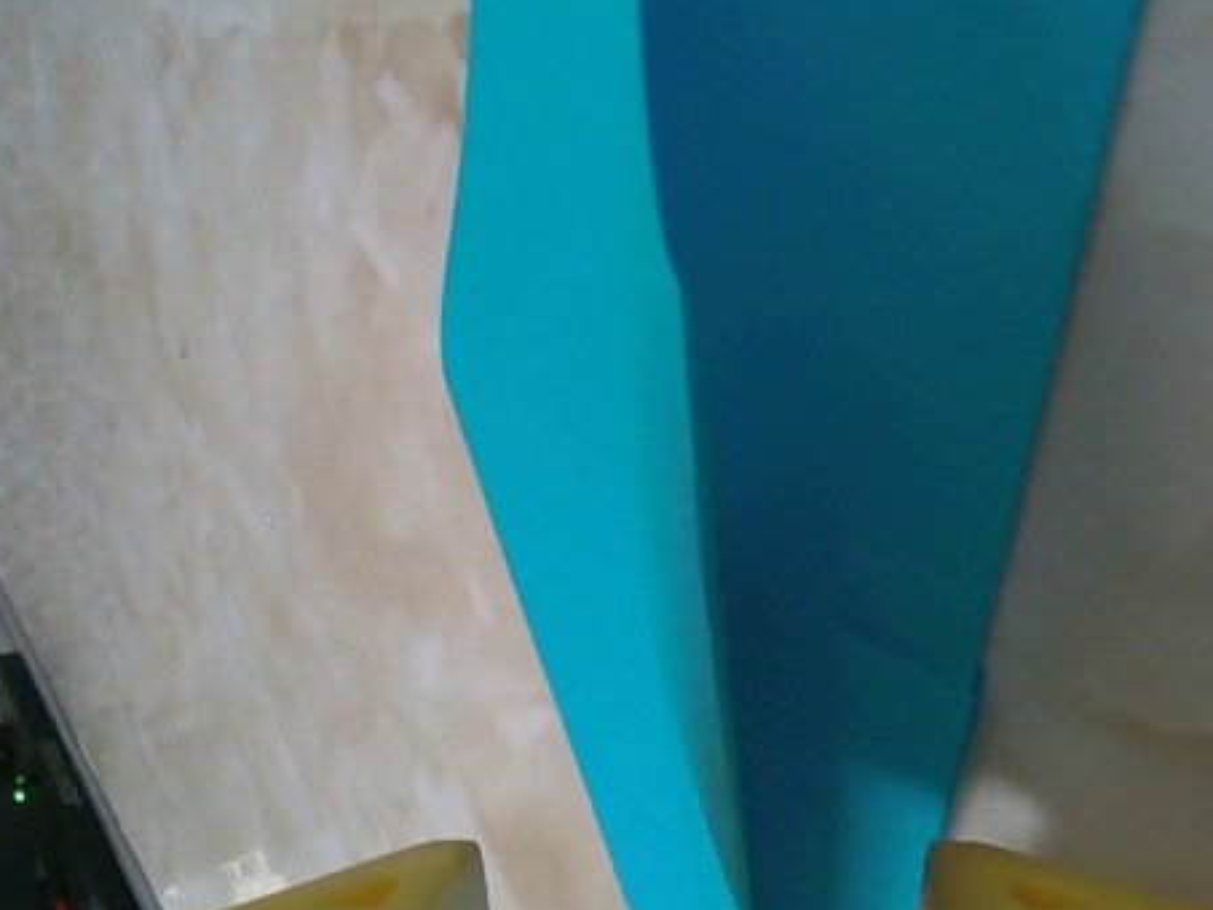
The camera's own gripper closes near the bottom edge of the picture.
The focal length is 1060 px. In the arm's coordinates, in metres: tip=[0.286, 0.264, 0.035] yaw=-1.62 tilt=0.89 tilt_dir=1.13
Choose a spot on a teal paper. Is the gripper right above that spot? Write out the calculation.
Teal paper: pixel (791, 92)
Going straight down, the gripper lands at: (864, 823)
Gap right in the picture ≈ -0.010 m
Gap up in the picture ≈ 0.073 m
Picture right, in the arm's axes = (cos(yaw), sin(yaw)) = (cos(-1.62), sin(-1.62)) = (-0.049, -0.999)
Picture up, in the arm's axes = (-sin(yaw), cos(yaw)) = (0.999, -0.049)
Move = gap right × picture right + gap up × picture up = -0.010 × (-0.049, -0.999) + 0.073 × (0.999, -0.049) = (0.073, 0.006) m
Target = tip + move = (0.286, 0.264) + (0.073, 0.006) = (0.359, 0.270) m
Length of the move = √(0.073² + 0.006²) = 0.073 m
Lined up (within 0.02 m)? 0.073 ≥ 0.02, so no
